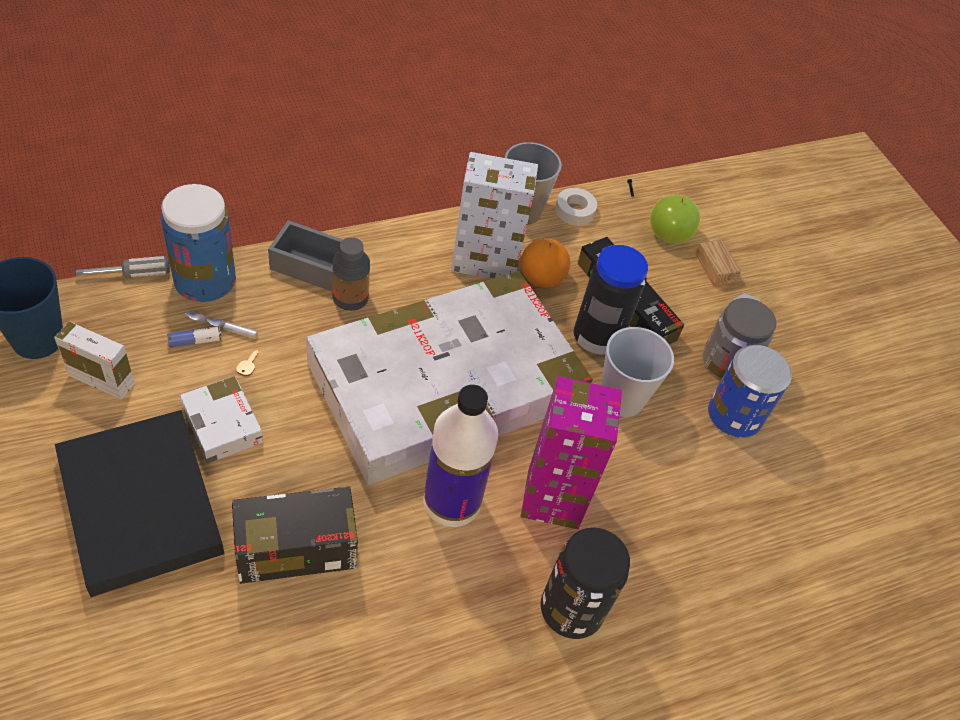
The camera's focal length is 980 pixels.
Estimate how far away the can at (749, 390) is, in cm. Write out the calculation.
True span ≈ 12.3 cm
Opposite edges: (727, 433), (772, 350)
Span in pixels = √((772 − 727)² + (433 − 350)²) = 94 px
Depth = focal length × true span / span in pixels = 980 × 12.3 / 94 = 128.2 cm
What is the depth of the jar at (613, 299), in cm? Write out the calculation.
True span ≈ 6.7 cm
Opposite edges: (585, 291), (635, 307)
Span in pixels = √((635 − 585)² + (307 − 291)²) = 52 px
Depth = focal length × true span / span in pixels = 980 × 6.7 / 52 = 126.3 cm
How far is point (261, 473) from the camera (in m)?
1.154
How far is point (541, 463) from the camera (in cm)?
105.9
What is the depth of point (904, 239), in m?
1.534
